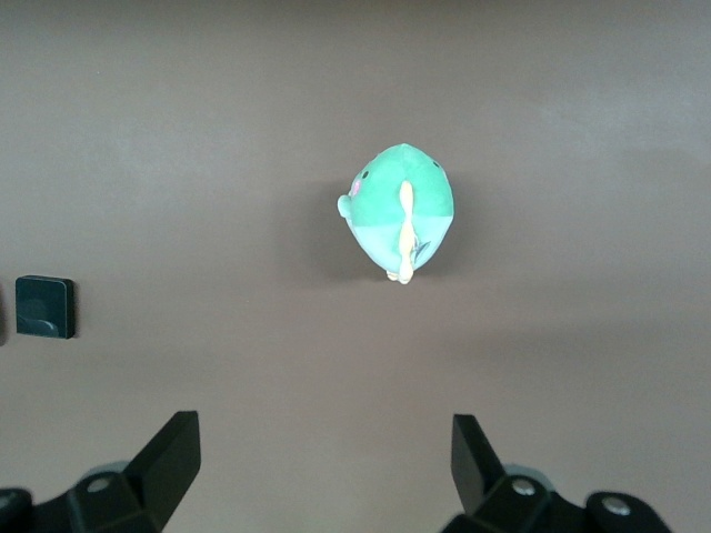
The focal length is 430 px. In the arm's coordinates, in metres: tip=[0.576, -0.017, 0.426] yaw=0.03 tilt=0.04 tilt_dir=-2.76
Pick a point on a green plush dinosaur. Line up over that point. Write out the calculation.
Green plush dinosaur: at (396, 210)
Going straight down, the gripper lands at: (358, 271)
Error right in the image ≈ 0.040 m
Error up in the image ≈ 0.081 m
Image right, in the arm's axes = (cos(yaw), sin(yaw)) = (cos(0.03), sin(0.03)) = (1.000, 0.030)
Image up, in the arm's axes = (-sin(yaw), cos(yaw)) = (-0.030, 1.000)
Move = error right × image right + error up × image up = 0.040 × (1.000, 0.030) + 0.081 × (-0.030, 1.000) = (0.038, 0.082) m
New position = tip + move = (0.576, -0.017) + (0.038, 0.082) = (0.614, 0.065) m
Distance to move = √(0.038² + 0.082²) = 0.090 m
Lined up to begin with (within 0.02 m)? 0.090 ≥ 0.02, so no
